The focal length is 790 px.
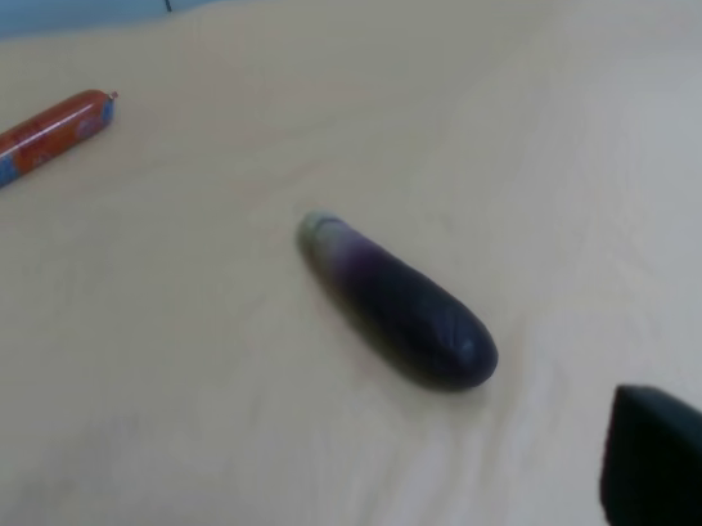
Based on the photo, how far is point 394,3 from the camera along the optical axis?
631mm

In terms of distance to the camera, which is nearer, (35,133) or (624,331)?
(624,331)

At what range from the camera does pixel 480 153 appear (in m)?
0.522

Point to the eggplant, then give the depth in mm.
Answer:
(401,300), 422 mm

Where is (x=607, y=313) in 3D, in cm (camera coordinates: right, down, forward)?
(14.1, 2.8, 43.9)

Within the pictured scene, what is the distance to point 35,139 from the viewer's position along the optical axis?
531 mm

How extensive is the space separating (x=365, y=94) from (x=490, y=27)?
0.377 ft

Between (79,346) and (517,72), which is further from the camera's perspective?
(517,72)

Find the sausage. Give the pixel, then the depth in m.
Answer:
(8, 157), 0.524 m

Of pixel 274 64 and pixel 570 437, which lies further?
pixel 274 64

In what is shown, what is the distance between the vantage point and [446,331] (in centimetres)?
40.6

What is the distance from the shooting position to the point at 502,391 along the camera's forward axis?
41.4 centimetres

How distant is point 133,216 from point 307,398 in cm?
18.1

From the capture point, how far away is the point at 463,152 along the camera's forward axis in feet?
1.720

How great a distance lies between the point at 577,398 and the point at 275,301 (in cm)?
17.5

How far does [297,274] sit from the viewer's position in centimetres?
47.1

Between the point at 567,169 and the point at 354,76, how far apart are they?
0.563 feet

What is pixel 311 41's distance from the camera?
60.9 cm

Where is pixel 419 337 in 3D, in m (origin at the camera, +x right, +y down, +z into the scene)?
(0.036, 0.039, 0.412)
